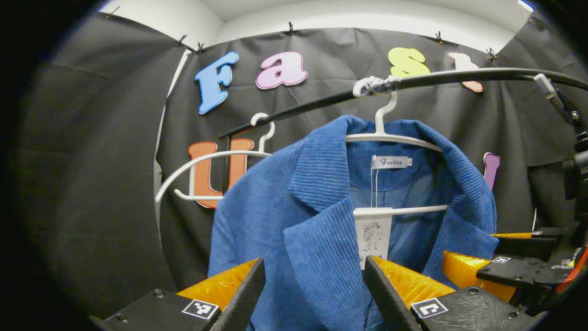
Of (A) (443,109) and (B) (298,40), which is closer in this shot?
(A) (443,109)

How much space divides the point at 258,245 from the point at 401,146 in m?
0.202

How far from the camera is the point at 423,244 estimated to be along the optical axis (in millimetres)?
188

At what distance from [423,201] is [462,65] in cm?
88.9

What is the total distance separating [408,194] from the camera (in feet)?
0.670

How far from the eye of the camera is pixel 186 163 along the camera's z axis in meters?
0.744

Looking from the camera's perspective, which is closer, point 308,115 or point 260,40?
point 308,115

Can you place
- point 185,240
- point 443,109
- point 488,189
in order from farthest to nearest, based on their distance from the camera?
1. point 185,240
2. point 443,109
3. point 488,189

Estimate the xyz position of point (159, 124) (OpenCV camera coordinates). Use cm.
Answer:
(-60.6, -20.7, 72.8)

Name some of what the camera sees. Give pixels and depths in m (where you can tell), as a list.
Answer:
- black rail (449, 78): 0.148 m
- empty white hanger (200, 164)
- blue corduroy jacket (318, 239): 0.173 m

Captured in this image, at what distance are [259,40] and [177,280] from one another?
133.3cm

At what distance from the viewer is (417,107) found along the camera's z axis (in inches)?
23.00

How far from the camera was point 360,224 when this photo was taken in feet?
0.656

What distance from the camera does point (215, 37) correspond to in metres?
1.290

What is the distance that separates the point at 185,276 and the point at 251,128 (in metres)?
0.850

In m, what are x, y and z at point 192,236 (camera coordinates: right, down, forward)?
(-0.439, 0.329, 0.714)

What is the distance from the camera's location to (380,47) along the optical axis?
650mm

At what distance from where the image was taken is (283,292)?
17.7 cm
